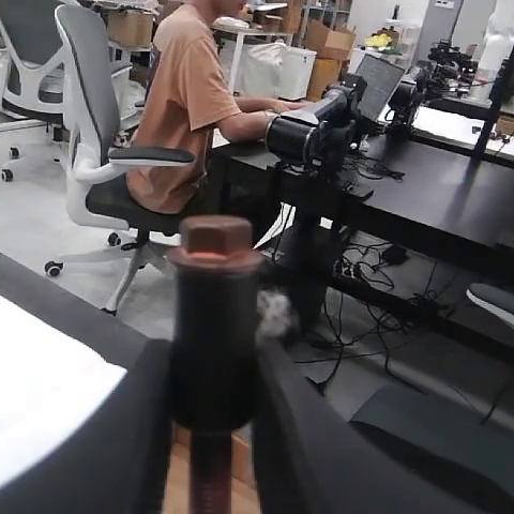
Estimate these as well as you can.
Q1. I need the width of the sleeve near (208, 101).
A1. About 14.7 centimeters.

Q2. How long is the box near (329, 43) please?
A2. About 53.6 centimeters.

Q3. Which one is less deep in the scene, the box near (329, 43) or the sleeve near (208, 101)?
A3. The sleeve.

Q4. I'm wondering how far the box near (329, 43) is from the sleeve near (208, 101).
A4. About 514.0 centimeters.

